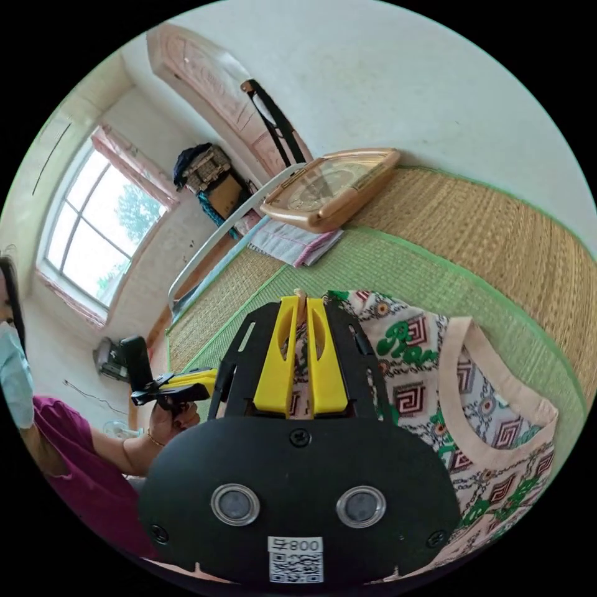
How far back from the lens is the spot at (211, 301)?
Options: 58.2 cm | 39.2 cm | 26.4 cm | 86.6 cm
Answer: 58.2 cm
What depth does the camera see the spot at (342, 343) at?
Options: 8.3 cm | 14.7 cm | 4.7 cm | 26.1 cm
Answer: 8.3 cm
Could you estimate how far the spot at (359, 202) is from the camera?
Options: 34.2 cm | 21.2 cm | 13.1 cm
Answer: 34.2 cm
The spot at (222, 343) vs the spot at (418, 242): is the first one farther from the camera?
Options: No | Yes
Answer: Yes
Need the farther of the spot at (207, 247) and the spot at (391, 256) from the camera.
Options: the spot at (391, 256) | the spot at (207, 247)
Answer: the spot at (207, 247)
